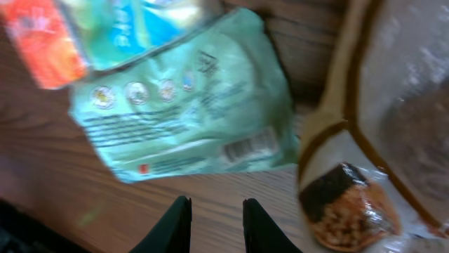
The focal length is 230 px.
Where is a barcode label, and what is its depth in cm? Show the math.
Position in the image: (256, 147)
Edges: (225, 159), (276, 139)
Size in pixels = √((276 − 225)² + (159 − 139)²) = 55 px
Physical size ≈ 2.7 cm
Depth = focal length × physical size / size in pixels = 230 × 2.7 / 55 = 11.3 cm
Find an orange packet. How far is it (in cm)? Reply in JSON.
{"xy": [36, 27], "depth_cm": 12.4}
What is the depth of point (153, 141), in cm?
12.3
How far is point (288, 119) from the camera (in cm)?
11.7
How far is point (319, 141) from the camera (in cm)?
9.0
